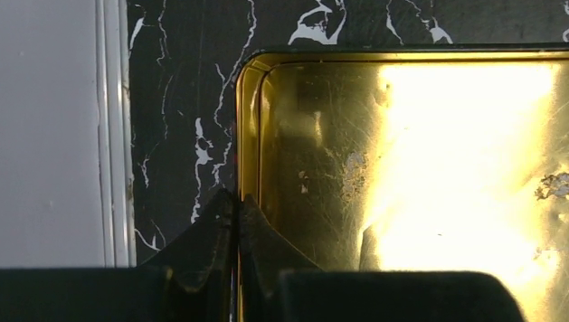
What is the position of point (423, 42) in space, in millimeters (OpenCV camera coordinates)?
(61, -53, 180)

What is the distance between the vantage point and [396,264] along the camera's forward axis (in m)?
0.185

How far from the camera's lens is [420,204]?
0.180 m

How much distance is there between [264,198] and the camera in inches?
7.25

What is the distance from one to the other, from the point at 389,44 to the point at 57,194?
217 millimetres

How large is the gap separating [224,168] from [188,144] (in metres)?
0.026

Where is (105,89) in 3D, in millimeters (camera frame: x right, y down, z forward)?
(-112, -45, 234)

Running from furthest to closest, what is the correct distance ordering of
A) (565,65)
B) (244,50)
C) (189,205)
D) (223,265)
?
(189,205)
(244,50)
(565,65)
(223,265)

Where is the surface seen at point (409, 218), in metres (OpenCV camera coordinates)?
(0.055, 0.025, 0.181)

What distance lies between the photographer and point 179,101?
0.219 metres

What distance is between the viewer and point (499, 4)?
6.69 inches

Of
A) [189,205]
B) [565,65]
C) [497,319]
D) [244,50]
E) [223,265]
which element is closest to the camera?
[497,319]

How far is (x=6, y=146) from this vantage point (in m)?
0.205

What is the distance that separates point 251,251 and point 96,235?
8.24 inches

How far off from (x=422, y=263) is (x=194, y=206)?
124 millimetres

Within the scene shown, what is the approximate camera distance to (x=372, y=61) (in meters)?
0.173

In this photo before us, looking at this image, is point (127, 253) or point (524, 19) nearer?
point (524, 19)

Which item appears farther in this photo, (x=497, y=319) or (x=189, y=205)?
(x=189, y=205)

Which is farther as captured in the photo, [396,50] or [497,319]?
[396,50]

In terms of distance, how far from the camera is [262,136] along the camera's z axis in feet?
0.595

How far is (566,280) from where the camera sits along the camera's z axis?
0.577 feet

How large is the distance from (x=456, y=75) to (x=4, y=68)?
0.228 meters
